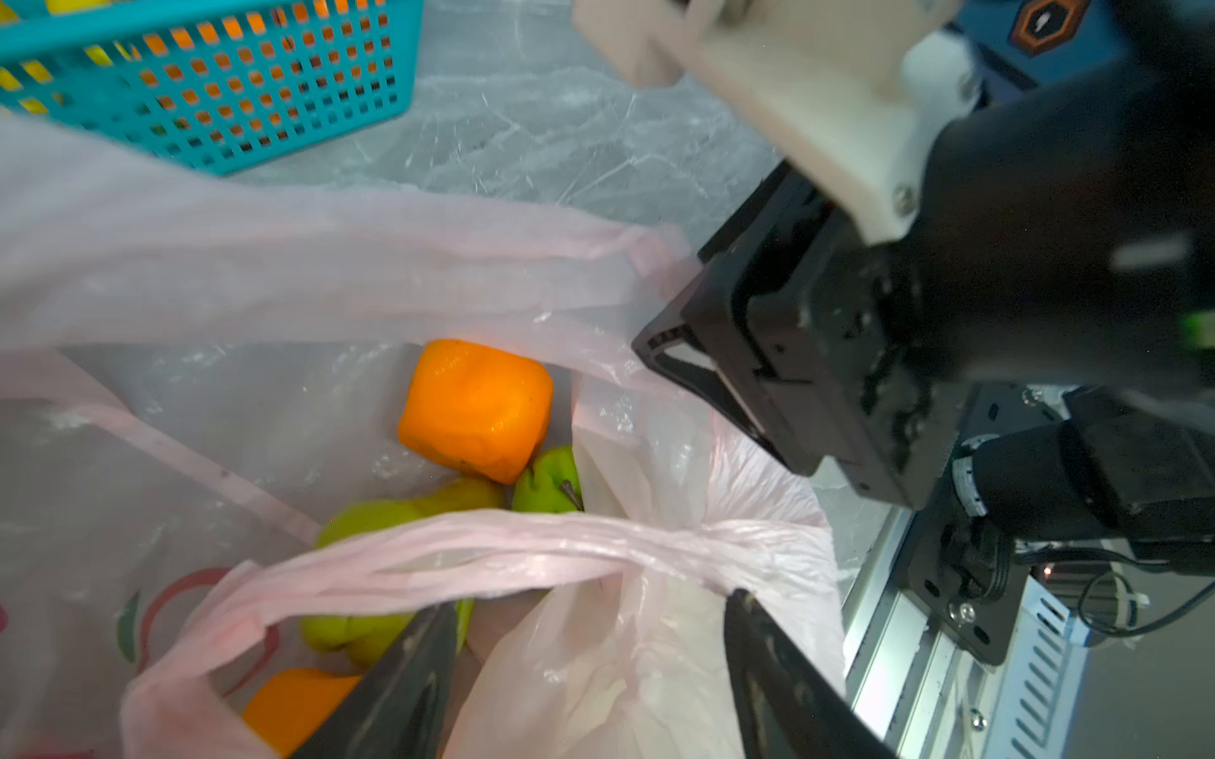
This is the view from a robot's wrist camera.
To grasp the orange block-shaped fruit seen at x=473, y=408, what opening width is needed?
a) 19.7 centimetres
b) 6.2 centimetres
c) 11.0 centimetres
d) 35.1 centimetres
b
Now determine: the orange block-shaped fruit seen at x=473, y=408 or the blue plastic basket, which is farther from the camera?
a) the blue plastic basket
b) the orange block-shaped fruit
a
